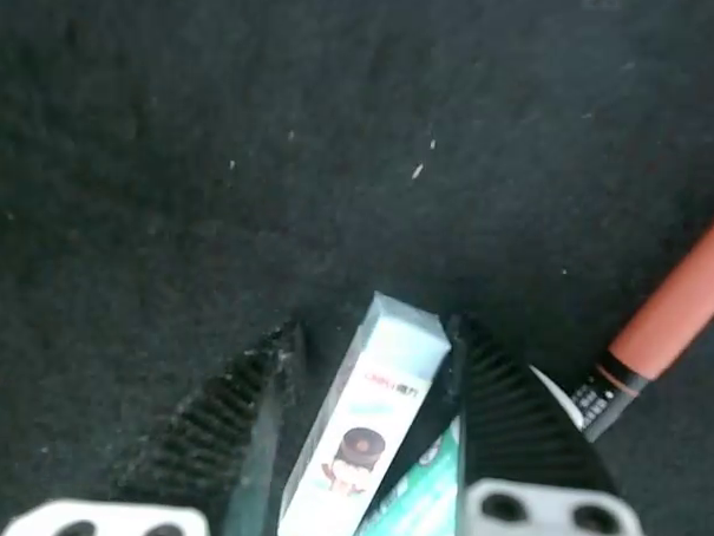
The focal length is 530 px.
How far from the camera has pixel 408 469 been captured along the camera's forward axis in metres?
0.144

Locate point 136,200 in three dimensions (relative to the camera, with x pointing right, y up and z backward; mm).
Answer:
(-46, 14, -112)

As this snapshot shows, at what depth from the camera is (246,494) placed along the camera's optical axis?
3.60 inches

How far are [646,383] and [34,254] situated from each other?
0.464 feet

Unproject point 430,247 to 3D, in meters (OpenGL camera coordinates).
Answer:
(0.016, 0.004, -0.116)

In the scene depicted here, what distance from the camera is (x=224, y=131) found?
106mm

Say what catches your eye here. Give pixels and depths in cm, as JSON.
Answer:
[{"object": "orange-red pen", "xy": [673, 302], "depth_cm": 12.1}, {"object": "pale blue eraser box", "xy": [357, 427], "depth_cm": 12.6}]

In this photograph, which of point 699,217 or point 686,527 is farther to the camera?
point 686,527

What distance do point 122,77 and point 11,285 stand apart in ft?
0.176

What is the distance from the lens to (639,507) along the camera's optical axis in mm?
149

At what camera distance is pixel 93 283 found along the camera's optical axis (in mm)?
118

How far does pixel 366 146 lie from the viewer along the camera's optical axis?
0.108 m

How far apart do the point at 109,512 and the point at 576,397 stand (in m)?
0.107

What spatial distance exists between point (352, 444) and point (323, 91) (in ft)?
0.262

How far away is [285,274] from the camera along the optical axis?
118 mm

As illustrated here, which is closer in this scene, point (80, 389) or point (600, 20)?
point (600, 20)

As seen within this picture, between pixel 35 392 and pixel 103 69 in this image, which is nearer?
pixel 103 69

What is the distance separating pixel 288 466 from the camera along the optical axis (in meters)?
0.140
